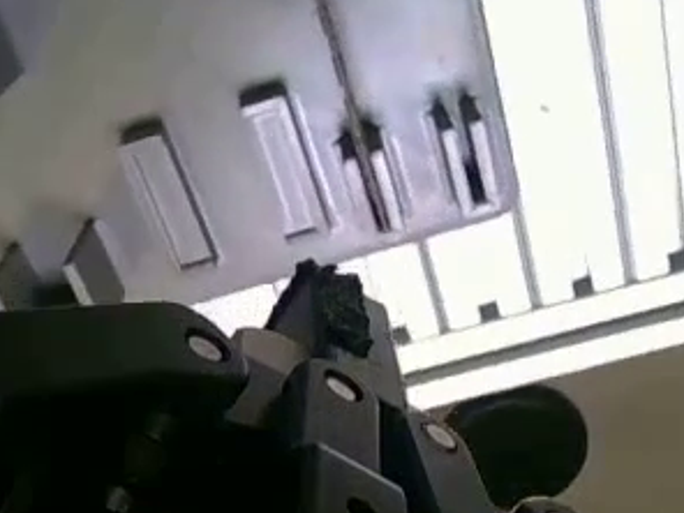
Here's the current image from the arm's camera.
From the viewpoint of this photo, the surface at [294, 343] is 137 millimetres away.
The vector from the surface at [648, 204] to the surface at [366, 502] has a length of 306 millimetres.
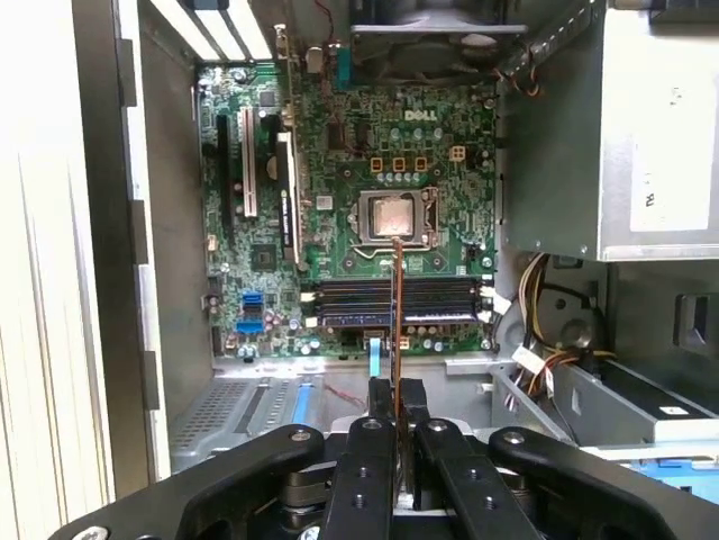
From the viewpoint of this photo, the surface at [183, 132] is 339 millimetres away.
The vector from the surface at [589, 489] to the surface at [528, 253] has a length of 327 millimetres.
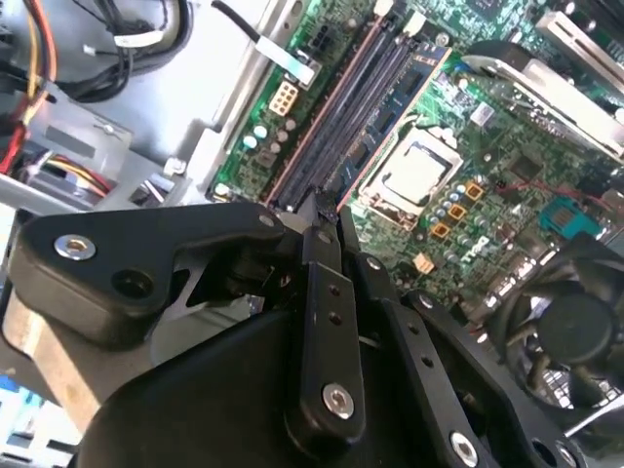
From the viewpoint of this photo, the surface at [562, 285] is 240 millimetres away.
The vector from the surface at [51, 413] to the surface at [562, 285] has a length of 285 millimetres.
